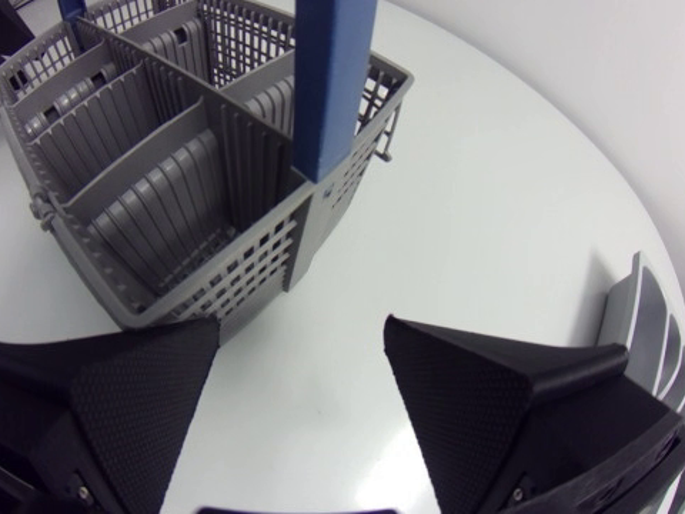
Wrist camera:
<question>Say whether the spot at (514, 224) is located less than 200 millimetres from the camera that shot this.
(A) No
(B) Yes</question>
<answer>A</answer>
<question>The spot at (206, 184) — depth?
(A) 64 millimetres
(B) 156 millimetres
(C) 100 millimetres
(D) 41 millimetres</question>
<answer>B</answer>
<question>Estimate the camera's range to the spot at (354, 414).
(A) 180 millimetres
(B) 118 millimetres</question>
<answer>A</answer>
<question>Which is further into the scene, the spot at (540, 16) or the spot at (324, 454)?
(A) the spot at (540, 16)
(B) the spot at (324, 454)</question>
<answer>A</answer>
